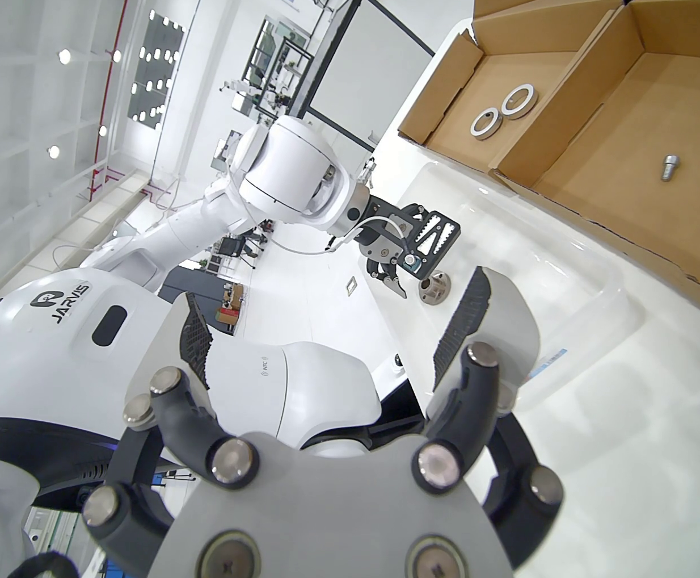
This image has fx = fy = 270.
Query: Do you think the spot at (283,331) or the hub at pixel (434,286) is closer to the camera?
Options: the spot at (283,331) | the hub at pixel (434,286)
Result: the hub at pixel (434,286)
Query: nearer the camera? the spot at (345,434) or the spot at (315,9)
Options: the spot at (315,9) | the spot at (345,434)
Result: the spot at (345,434)
Query: Does the spot at (536,529) lie farther from the camera than the spot at (159,192)?
Options: Yes | No
Result: No
Query: How far does the spot at (86,181) lie from the point of view of this shot?
Options: 8.8 m | 4.8 m
Result: 4.8 m
